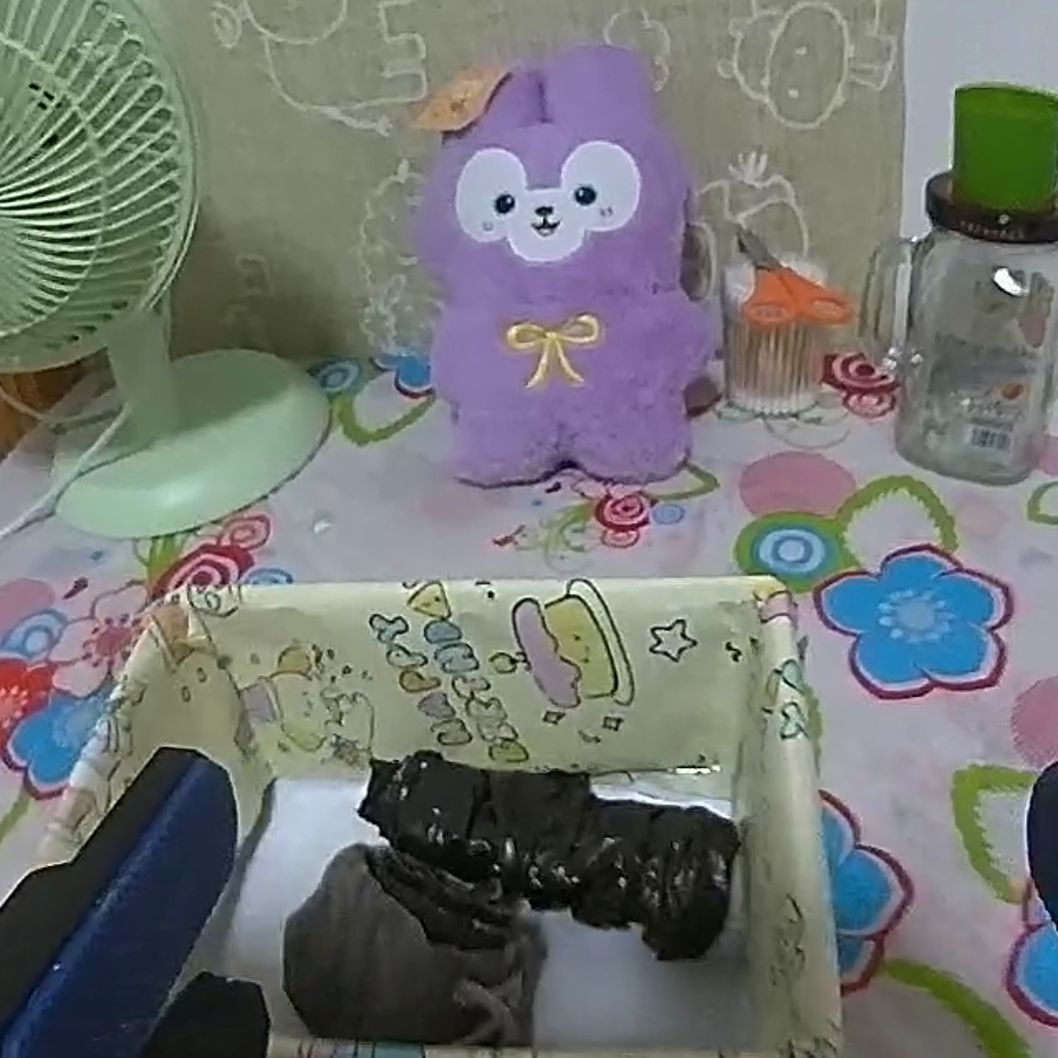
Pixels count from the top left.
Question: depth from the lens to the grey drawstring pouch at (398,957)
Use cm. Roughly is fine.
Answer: 24 centimetres

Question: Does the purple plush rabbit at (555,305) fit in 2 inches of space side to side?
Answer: no

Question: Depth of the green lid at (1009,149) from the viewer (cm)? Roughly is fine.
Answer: 41 centimetres

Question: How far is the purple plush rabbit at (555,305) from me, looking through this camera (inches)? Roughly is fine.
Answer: 19 inches

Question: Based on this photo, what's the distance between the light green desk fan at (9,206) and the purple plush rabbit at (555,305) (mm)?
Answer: 254 millimetres

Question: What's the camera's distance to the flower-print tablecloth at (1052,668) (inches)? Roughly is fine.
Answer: 15 inches

